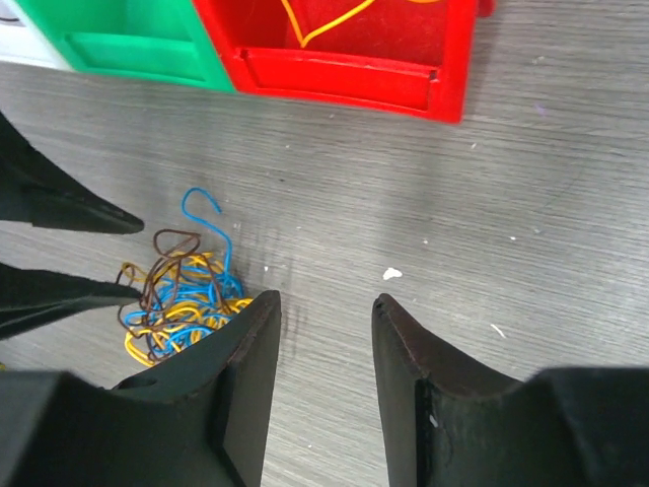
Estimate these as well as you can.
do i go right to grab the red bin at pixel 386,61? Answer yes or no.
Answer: yes
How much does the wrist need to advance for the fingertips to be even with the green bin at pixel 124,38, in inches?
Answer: 6.3 inches
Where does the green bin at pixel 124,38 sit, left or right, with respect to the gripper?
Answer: left
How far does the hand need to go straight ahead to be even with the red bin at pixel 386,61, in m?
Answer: 0.101 metres
